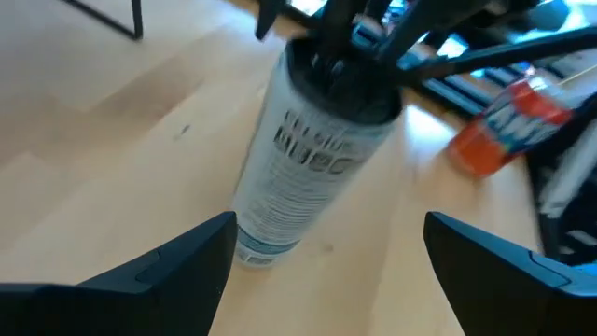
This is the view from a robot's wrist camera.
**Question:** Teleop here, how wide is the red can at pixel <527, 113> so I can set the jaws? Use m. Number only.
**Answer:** 0.060

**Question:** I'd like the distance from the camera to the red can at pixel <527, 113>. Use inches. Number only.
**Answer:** 11.9

